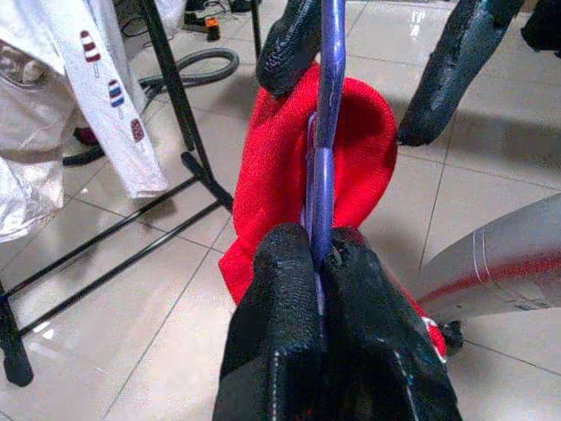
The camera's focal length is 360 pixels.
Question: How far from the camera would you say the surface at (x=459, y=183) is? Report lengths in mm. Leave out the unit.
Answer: 1059

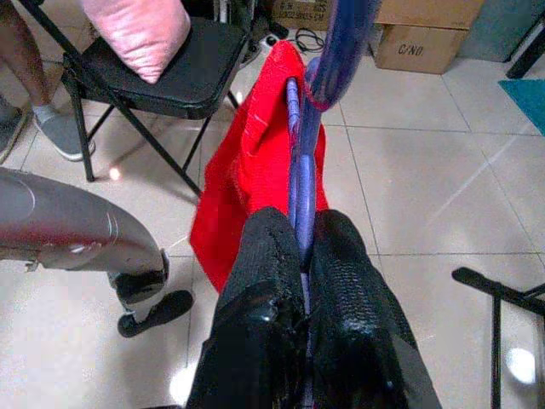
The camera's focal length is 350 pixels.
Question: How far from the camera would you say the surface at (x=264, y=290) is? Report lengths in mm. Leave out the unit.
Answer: 62

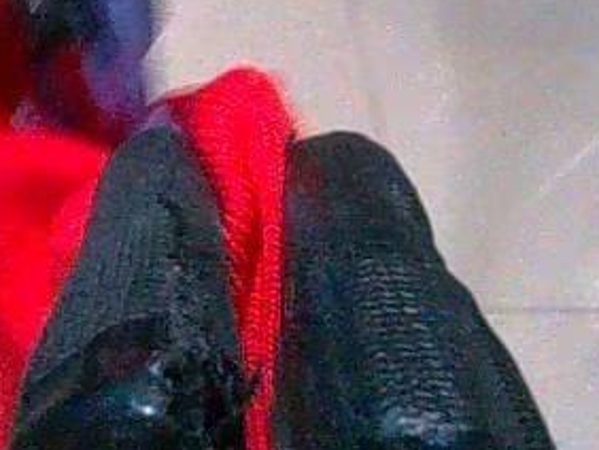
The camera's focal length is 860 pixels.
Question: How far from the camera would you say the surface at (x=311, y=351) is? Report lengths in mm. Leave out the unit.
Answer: 67

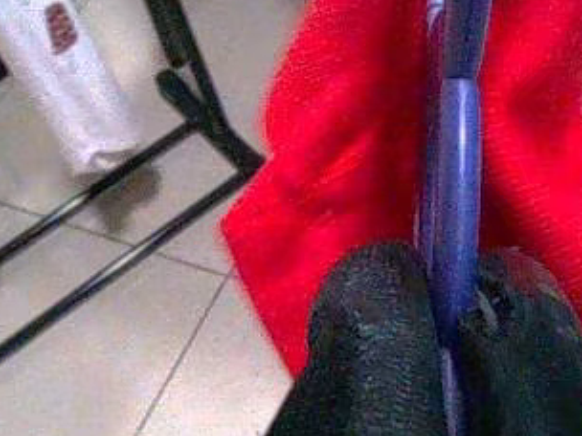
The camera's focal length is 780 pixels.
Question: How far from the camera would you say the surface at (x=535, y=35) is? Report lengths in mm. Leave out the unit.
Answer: 106

